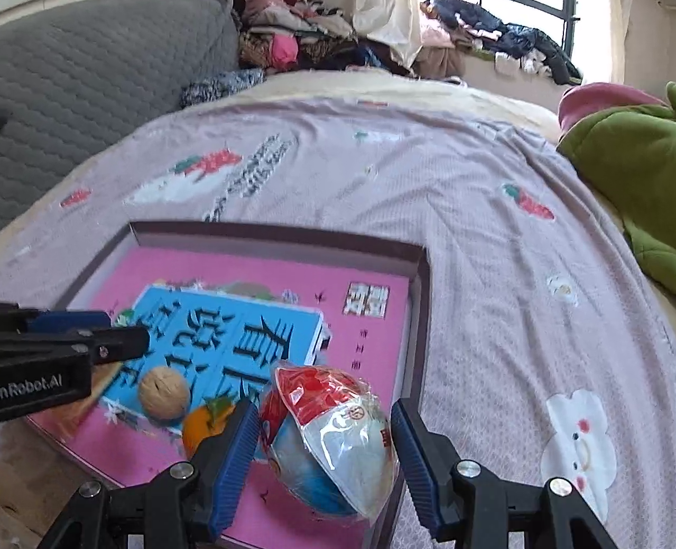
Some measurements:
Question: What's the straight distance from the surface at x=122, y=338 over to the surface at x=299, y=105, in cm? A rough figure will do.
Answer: I get 66cm.

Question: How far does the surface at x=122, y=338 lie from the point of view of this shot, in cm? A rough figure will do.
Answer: Roughly 13cm from the viewpoint.

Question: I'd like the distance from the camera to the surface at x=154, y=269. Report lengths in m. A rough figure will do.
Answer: Looks like 0.28m.

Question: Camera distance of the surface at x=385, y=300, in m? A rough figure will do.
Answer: About 0.24m from the camera.

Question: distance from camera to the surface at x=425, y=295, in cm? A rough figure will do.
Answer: Estimated at 21cm.

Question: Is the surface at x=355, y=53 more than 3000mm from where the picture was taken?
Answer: No

